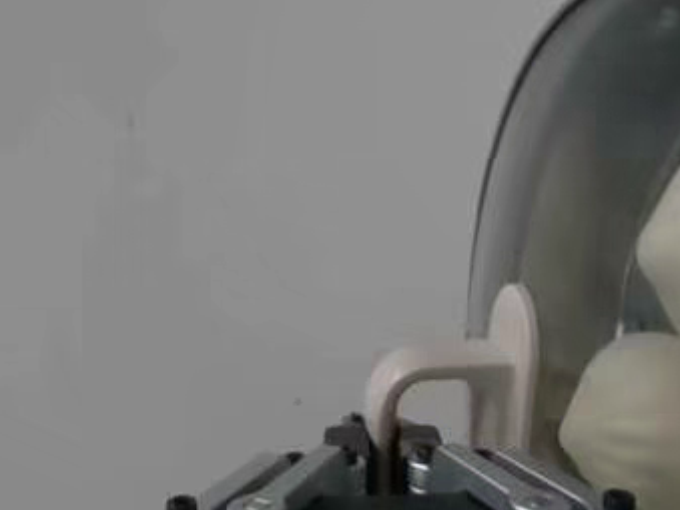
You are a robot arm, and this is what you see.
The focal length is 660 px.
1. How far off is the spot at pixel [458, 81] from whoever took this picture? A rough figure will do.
53 cm.
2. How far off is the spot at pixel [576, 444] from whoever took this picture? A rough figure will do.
26 cm.
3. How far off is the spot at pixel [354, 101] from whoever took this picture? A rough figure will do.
53 cm.
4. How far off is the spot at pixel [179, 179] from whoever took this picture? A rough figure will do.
53 cm.
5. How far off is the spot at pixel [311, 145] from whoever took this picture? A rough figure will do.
53 cm.
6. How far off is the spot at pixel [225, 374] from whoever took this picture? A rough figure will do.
54 cm.
